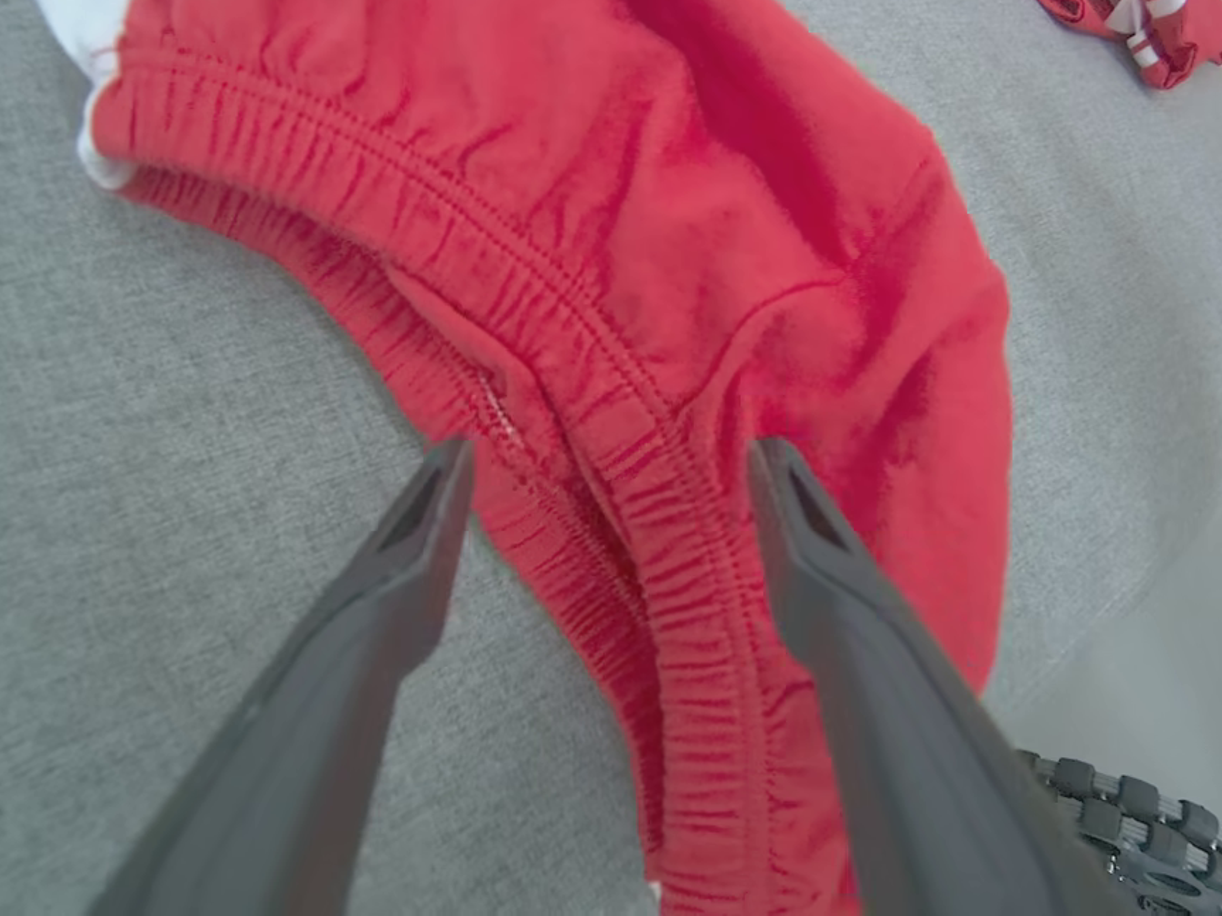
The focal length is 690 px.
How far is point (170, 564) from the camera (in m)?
0.12
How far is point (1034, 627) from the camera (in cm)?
18.9
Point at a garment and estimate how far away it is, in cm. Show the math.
Position in the image: (487, 99)
Endpoints: (419, 427), (864, 81)
Apparent size = √((864 - 419)² + (427 - 81)²) = 564 px
Physical size ≈ 10.9 cm
Distance = focal length · physical size / apparent size = 690 · 10.9 / 564 = 13.3 cm
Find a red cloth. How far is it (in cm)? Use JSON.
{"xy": [1192, 36], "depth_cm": 33.1}
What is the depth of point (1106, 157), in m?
0.28
